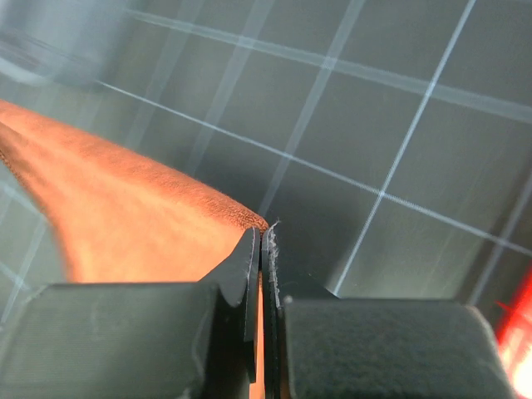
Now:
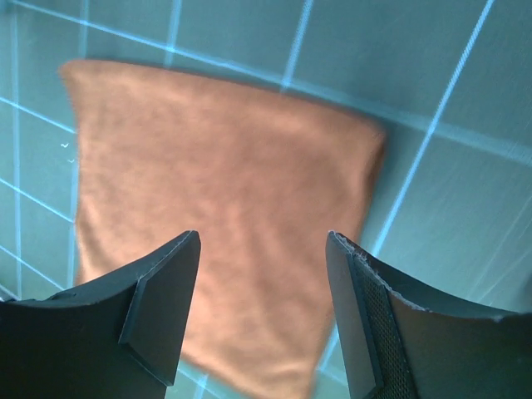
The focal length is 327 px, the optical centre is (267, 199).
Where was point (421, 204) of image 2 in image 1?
[373, 249]
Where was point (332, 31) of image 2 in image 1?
[317, 124]
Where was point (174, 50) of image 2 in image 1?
[204, 124]
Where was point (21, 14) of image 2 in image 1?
[93, 89]
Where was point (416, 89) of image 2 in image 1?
[370, 166]
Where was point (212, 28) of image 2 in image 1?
[234, 113]
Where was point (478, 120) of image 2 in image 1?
[410, 191]
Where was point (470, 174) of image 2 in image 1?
[406, 228]
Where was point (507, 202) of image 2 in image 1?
[432, 250]
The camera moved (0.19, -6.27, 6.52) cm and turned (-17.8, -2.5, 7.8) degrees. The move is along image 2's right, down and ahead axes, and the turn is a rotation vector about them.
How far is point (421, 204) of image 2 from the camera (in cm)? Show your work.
Match in image 1: (373, 249)
Lens distortion: small
With the camera's turn undone = (373, 249) rotated by (17.8, 2.5, -7.8) degrees = (389, 131)
Shift in y = 131 - 204 = -73 px
Pixels from centre = 131 - 199 = -68 px
Depth = (focal length × move down - pixels from centre × move ahead) / shift = (327 × (-6.27) - (-68) × 6.52) / (-73) = (-2050.29 - (-443.36)) / (-73) = -1606.93 / (-73) = 22.0 cm
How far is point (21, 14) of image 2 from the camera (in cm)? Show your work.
Match in image 1: (93, 89)
Lens distortion: small
With the camera's turn undone = (93, 89) rotated by (17.8, 2.5, -7.8) degrees = (63, -7)
Shift in x = 63 - 21 = 42 px
Pixels from centre = 63 - 267 = -204 px
Depth = (focal length × move right - pixels from centre × move ahead) / shift = (327 × 0.19 - (-204) × 6.52) / 42 = (62.13 - (-1330.08)) / 42 = 1392.21 / 42 = 33.1 cm
